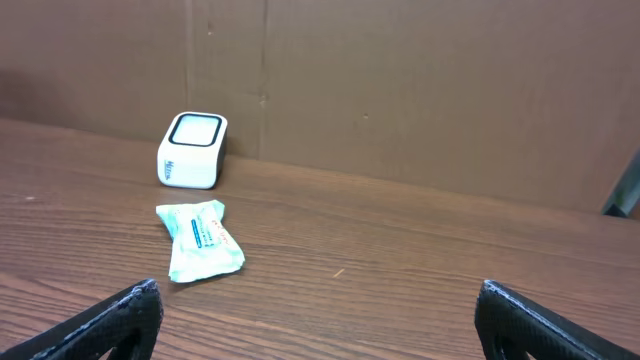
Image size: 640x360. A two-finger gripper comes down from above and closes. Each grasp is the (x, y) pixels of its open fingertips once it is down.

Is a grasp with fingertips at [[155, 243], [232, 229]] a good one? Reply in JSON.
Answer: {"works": true}

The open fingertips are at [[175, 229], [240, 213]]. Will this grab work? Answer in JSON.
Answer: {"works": false, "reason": "finger_hits_object"}

